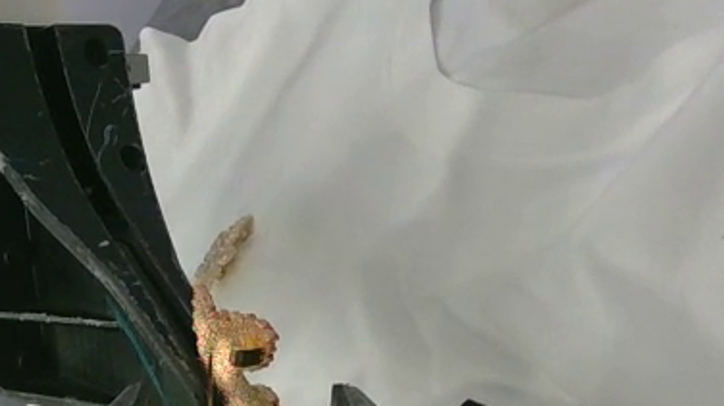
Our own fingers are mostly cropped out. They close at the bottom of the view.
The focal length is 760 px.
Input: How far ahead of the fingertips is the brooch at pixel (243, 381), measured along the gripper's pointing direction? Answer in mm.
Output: 9
